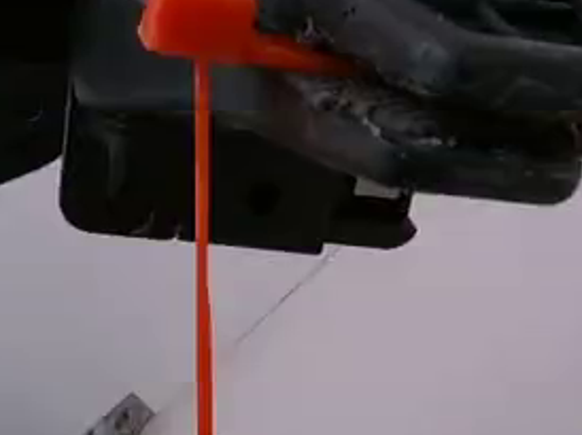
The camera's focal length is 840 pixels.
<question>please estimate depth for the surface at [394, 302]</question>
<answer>Approximately 742 mm.</answer>
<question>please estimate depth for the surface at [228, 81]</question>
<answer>Approximately 78 mm.</answer>
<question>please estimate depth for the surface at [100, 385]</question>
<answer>Approximately 847 mm.</answer>
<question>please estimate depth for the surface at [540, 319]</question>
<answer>Approximately 612 mm.</answer>
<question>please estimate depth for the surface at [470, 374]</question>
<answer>Approximately 615 mm.</answer>
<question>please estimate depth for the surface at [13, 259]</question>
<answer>Approximately 783 mm.</answer>
